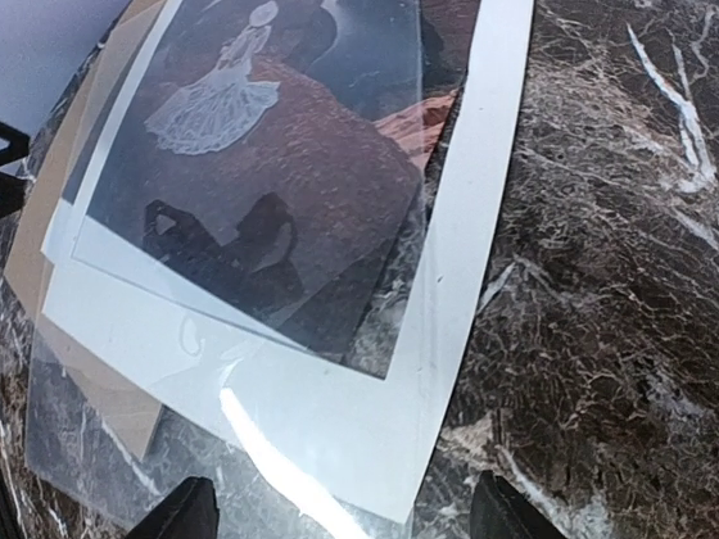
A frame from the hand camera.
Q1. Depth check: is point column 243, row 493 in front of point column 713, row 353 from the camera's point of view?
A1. no

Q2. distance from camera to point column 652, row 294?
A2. 127 mm

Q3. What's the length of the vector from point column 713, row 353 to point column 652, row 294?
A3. 30 mm

